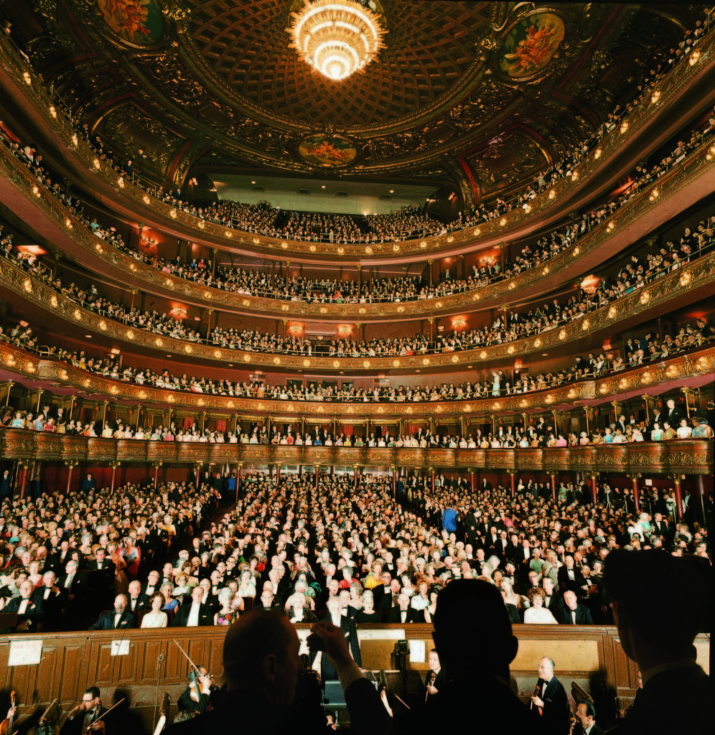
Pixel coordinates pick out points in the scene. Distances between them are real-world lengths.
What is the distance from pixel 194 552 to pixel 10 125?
18.2 metres

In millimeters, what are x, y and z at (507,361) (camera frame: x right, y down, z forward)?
(8412, -341, 28547)

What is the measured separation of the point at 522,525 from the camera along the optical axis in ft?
41.6

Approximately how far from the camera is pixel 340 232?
34.2m

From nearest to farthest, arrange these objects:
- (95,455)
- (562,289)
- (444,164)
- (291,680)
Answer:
(291,680) → (95,455) → (562,289) → (444,164)

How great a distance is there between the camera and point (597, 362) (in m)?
20.5

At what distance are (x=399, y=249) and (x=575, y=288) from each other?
1096 cm

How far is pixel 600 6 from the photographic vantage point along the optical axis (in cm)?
1984

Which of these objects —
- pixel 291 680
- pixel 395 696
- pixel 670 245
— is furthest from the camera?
pixel 670 245

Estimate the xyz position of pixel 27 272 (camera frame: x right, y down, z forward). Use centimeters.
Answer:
(-1127, -325, 1744)

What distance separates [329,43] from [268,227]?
16.5 metres

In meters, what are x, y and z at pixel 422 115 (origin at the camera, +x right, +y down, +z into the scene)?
(3.52, -13.62, 27.62)

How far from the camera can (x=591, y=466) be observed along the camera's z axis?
18328 mm

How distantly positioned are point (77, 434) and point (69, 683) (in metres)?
15.9

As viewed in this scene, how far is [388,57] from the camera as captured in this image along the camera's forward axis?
24.8 m

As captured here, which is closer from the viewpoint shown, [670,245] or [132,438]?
[670,245]

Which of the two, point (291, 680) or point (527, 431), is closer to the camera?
point (291, 680)

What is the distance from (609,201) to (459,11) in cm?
1053

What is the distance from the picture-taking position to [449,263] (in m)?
33.0

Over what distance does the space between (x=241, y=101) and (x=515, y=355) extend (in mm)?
19418

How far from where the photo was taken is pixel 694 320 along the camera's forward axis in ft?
58.7

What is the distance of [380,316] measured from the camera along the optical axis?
31.1 meters
